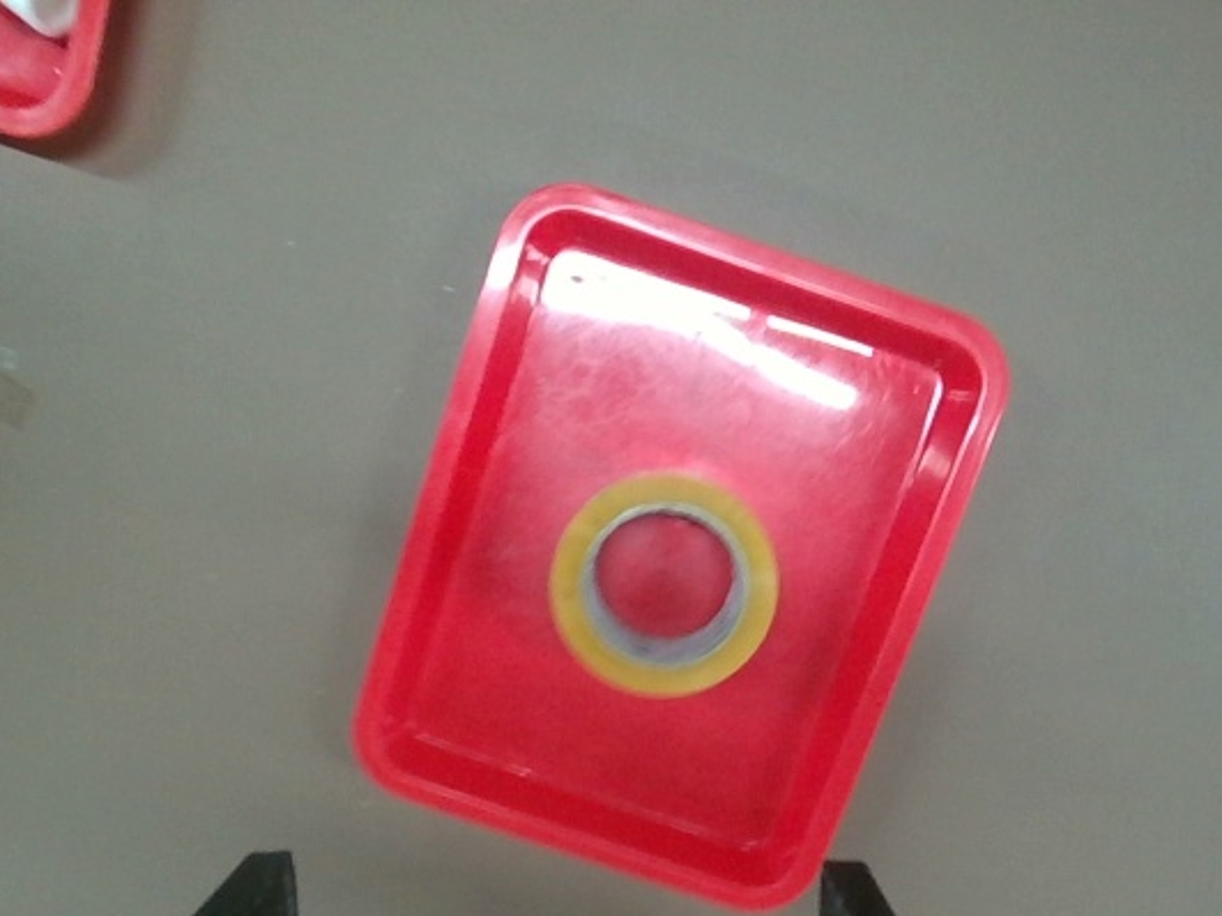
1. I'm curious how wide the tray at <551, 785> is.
Maybe 265 millimetres.
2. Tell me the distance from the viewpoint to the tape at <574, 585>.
478 millimetres.
